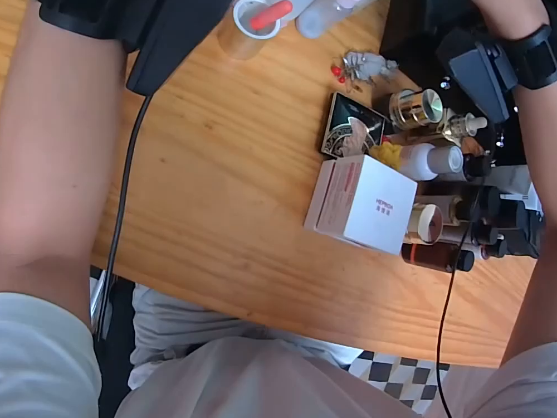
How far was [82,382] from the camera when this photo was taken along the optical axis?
156 mm

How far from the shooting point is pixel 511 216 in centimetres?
38.2

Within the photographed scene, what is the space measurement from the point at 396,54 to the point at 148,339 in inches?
21.27

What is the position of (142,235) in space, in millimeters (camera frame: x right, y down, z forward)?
(-116, 24, 278)

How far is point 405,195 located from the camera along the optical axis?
307mm

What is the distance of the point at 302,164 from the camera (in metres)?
0.338

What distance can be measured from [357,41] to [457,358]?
506 mm

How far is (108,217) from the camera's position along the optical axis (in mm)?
264

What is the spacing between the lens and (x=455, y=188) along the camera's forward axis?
382mm

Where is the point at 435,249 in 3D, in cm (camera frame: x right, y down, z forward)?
(18.3, 4.8, 36.5)

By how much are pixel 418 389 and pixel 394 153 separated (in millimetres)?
1849

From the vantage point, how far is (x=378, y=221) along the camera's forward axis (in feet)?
0.969

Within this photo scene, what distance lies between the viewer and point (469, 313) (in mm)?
481

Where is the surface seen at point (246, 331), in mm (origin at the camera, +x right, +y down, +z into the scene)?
(-43, 186, 496)

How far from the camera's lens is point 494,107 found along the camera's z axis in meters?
0.200
